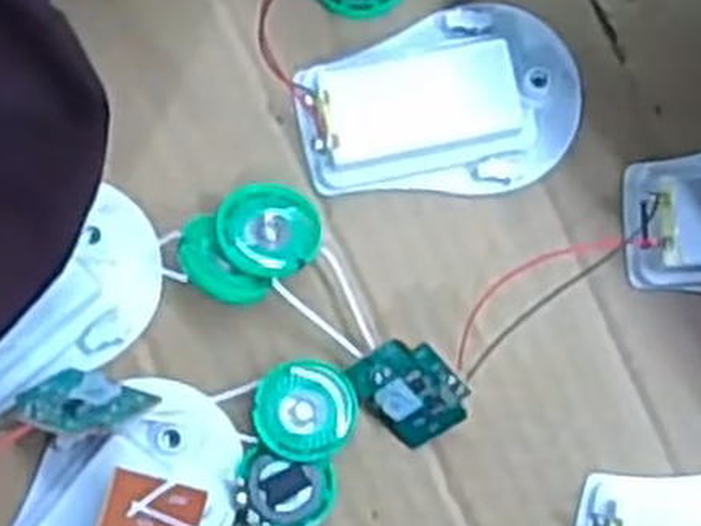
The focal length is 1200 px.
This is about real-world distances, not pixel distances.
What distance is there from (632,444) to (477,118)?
10.6 cm

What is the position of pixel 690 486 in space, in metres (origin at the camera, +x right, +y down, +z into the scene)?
(0.099, 0.065, 0.338)

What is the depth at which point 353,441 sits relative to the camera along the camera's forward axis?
350 mm

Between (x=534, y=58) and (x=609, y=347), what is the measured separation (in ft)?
0.29

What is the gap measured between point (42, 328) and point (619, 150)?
173 mm

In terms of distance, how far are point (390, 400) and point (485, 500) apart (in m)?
0.04

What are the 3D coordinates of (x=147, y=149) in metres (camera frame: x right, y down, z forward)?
(-0.057, -0.032, 0.359)

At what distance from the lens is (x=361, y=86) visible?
0.34 metres

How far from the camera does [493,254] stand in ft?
1.15

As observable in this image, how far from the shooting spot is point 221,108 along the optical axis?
1.170ft

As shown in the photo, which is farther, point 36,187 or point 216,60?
point 216,60

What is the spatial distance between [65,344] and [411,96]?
0.12 m

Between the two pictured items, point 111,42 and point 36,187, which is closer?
point 36,187

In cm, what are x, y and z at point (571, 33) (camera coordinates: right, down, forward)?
(6.5, -6.8, 35.2)

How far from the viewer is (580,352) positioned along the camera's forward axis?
13.70 inches

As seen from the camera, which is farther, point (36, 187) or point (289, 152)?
point (289, 152)

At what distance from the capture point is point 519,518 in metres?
0.35

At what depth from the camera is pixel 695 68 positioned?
0.35 m

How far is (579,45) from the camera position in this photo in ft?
1.15

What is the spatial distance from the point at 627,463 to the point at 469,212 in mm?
88

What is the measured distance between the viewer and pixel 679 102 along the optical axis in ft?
1.15
